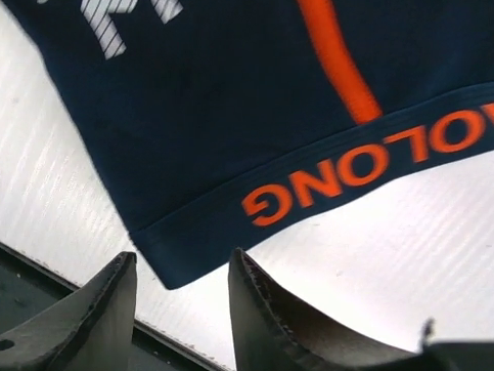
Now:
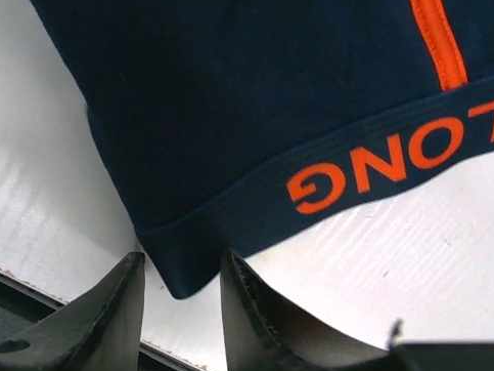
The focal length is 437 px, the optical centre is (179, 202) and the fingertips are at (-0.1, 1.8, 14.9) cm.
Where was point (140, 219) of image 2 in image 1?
[129, 223]
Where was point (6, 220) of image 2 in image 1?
[42, 226]
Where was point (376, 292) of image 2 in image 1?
[333, 291]
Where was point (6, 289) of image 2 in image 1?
[44, 277]
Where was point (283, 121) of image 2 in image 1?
[231, 153]
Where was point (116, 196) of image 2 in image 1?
[115, 208]
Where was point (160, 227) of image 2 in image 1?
[147, 231]
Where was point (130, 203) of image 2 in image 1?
[122, 211]
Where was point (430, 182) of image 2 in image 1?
[365, 197]
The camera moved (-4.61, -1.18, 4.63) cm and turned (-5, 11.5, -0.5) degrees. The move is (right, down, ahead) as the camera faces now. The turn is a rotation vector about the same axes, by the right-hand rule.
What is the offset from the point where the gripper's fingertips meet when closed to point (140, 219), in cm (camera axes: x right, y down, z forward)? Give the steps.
In image 1: (129, 223)
Lens distortion: small
Without the rotation = (129, 223) rotated by (5, -11.5, 0.5) degrees = (37, 184)
Parallax in x = 37 - 140 = -103 px
Pixels from centre = 37 - 179 = -142 px
Depth = (focal length · move right - pixels from centre · move ahead) / parallax = (437 · (-4.61) - (-142) · 4.63) / (-103) = (-2014.57 - (-657.46)) / (-103) = -1357.11 / (-103) = 13.2 cm
Right of the camera = (x - centre x) · depth / focal length = (140 - 179) · 13.2 / 437 = -1.2 cm
Down from the camera = (y - centre y) · depth / focal length = (219 - 202) · 13.2 / 437 = 0.5 cm
From the fingertips = (right, down, depth) - fingertips = (-1.2, 0.5, 13.2) - (-0.1, 1.8, 14.9) = (-1.1, -1.3, -1.7) cm
Between the fingers? no
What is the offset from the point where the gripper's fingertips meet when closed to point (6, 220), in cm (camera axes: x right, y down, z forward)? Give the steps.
In image 1: (42, 226)
Lens distortion: small
Without the rotation = (42, 226) rotated by (5, -11.5, 0.5) degrees = (-62, 186)
Parallax in x = -62 - 6 = -68 px
Pixels from centre = -62 - 179 = -241 px
Depth = (focal length · move right - pixels from centre · move ahead) / parallax = (437 · (-4.61) - (-241) · 4.63) / (-68) = (-2014.57 - (-1115.83)) / (-68) = -898.74 / (-68) = 13.2 cm
Right of the camera = (x - centre x) · depth / focal length = (6 - 179) · 13.2 / 437 = -5.2 cm
Down from the camera = (y - centre y) · depth / focal length = (220 - 202) · 13.2 / 437 = 0.5 cm
From the fingertips = (right, down, depth) - fingertips = (-5.2, 0.5, 13.2) - (-0.1, 1.8, 14.9) = (-5.1, -1.3, -1.7) cm
Between the fingers? no
